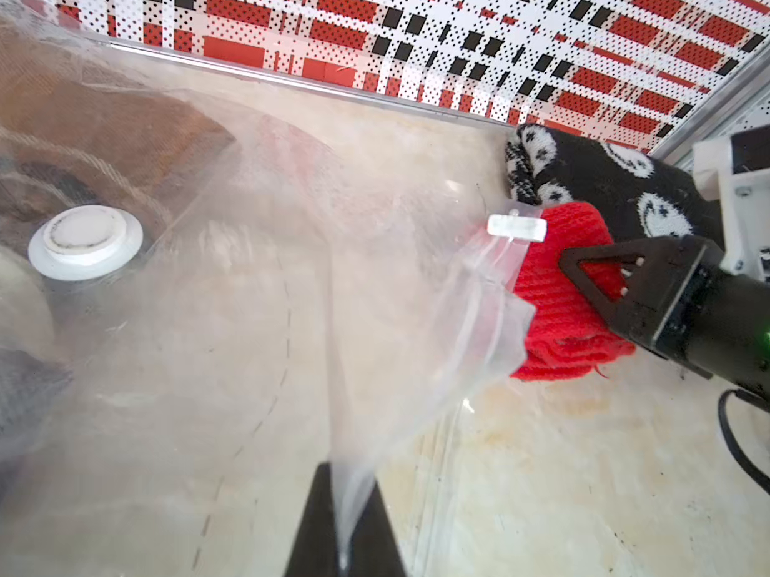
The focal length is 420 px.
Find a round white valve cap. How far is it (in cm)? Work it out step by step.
Location: (90, 238)
Endpoints: (78, 207), (92, 278)
Size in the image = √((92 - 78)² + (278 - 207)²) = 72 px
True size ≈ 4.6 cm
Distance = focal length × true size / size in the image = 420 × 4.6 / 72 = 26.8 cm
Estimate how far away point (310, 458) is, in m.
0.253
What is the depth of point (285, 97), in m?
0.452
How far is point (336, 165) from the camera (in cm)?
41.1
